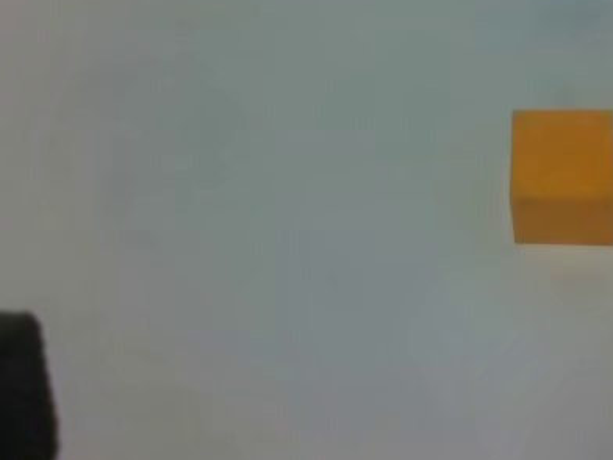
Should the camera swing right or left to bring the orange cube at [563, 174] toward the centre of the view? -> right
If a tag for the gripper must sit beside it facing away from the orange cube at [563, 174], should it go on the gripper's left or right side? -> left
